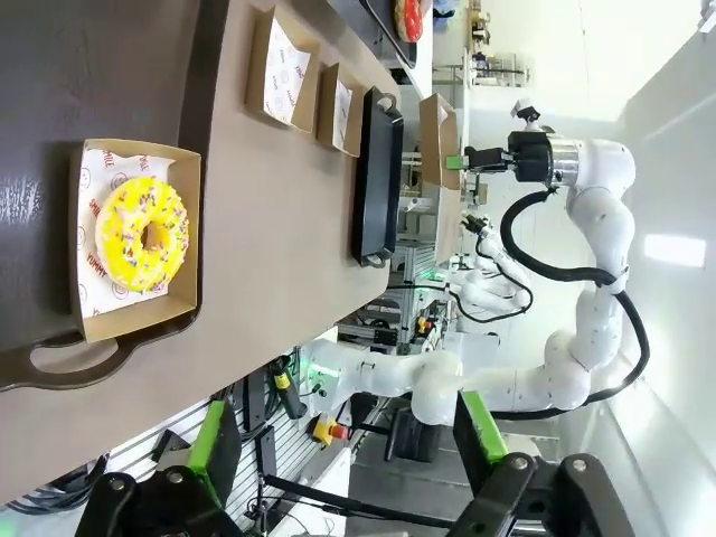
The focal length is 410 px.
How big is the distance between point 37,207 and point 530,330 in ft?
15.281

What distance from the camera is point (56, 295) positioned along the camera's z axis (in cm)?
24.5

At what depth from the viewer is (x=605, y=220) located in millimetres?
584

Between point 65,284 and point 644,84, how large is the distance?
4386 mm

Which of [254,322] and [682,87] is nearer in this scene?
[254,322]

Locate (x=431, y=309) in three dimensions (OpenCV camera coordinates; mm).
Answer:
(533, 260, 2882)

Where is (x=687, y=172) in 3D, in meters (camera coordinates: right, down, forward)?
(2.467, -0.751, 2.235)

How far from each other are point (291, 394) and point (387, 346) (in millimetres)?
1868

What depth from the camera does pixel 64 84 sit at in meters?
0.219

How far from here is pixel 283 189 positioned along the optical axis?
0.560 metres

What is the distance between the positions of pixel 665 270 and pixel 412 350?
216.7cm

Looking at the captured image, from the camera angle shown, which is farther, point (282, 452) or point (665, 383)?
point (665, 383)

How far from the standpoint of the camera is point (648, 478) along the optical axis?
2202mm

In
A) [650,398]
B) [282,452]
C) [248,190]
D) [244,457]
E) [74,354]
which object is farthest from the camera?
[650,398]

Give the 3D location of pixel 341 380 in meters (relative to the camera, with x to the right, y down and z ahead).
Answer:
(-0.040, 0.278, 1.021)

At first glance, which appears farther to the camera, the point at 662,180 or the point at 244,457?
the point at 662,180

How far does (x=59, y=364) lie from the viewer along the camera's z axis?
0.246 m

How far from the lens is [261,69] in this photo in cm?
42.5

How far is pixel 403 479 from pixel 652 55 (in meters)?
5.380

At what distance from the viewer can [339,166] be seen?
29.03 inches

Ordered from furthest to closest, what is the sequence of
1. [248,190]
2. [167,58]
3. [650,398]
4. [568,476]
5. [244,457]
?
1. [650,398]
2. [244,457]
3. [248,190]
4. [167,58]
5. [568,476]

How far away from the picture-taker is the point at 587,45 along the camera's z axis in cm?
350.2

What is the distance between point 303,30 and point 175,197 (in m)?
0.350
